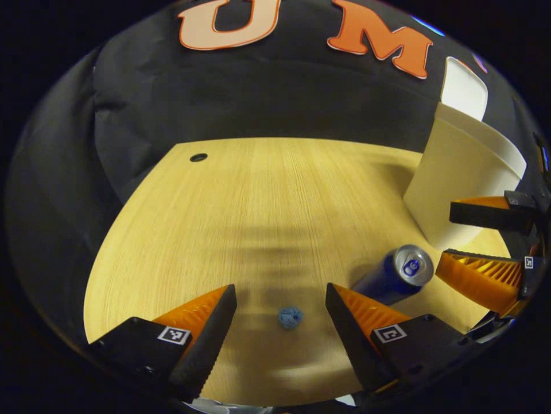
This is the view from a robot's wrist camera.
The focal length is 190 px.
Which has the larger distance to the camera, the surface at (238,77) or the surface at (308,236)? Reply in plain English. Between the surface at (238,77) and the surface at (308,236), the greater distance from the camera belongs to the surface at (238,77).
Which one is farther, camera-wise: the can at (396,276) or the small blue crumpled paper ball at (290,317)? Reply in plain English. Between the small blue crumpled paper ball at (290,317) and the can at (396,276), the one that lies farther from the camera is the small blue crumpled paper ball.
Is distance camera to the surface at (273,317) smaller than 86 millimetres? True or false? false
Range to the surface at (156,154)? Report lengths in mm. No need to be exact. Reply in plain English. The distance between the camera and the surface at (156,154) comes out to 469 millimetres.
